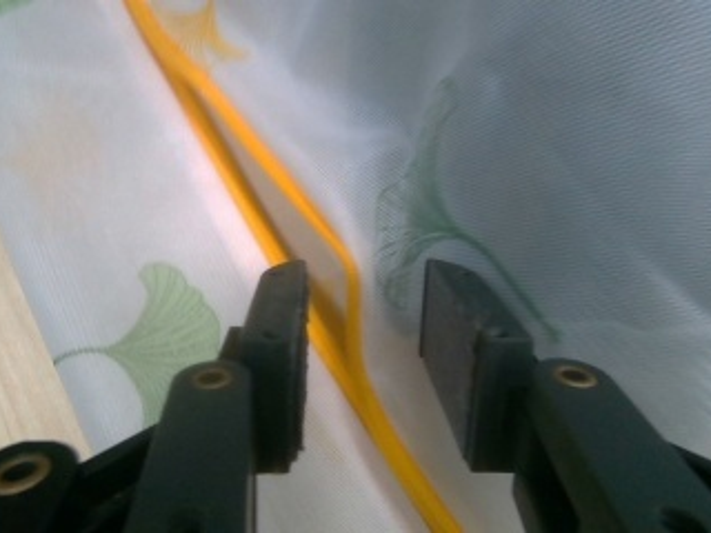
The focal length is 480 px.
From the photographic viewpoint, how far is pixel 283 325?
78mm

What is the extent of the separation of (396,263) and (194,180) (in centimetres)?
7.8

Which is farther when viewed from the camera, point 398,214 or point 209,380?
point 398,214

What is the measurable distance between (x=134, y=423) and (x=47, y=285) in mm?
57

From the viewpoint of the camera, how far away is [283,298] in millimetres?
87

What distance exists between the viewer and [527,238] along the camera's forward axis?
10.1cm

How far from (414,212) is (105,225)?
0.104 m

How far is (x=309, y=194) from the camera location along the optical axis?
140 millimetres

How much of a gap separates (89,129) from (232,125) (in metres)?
0.053

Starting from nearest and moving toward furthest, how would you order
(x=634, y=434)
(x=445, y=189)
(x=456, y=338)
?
(x=634, y=434), (x=456, y=338), (x=445, y=189)

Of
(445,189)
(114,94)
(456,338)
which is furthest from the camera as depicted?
(114,94)

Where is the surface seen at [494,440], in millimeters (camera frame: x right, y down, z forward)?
(22, 27, 77)

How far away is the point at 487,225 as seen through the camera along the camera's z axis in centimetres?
10.7

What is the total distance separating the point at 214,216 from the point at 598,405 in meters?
0.123

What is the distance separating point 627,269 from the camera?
0.096m

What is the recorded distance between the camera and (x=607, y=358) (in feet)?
0.330

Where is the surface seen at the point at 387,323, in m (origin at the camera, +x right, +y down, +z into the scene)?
(0.008, 0.014, 0.124)

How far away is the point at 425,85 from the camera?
0.113 meters

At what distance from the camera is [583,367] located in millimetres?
74

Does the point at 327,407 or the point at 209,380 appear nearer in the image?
the point at 209,380

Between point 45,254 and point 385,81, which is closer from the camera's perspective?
point 385,81

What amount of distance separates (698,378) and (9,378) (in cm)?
18.3

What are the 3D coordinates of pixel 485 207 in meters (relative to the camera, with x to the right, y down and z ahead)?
(0.028, -0.013, 0.106)
